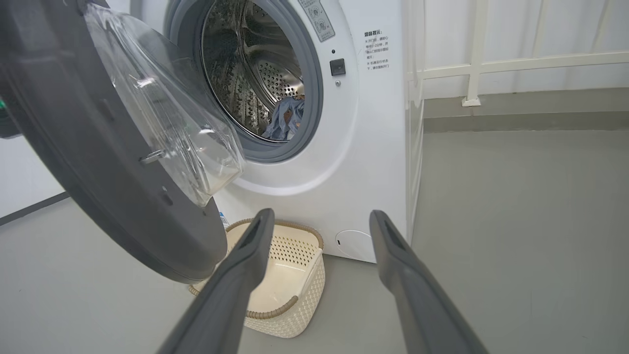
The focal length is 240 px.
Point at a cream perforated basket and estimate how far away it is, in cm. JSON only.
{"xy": [291, 252], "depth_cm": 60.3}
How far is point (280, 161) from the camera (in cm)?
51.6
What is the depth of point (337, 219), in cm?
51.8
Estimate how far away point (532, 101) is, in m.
1.005
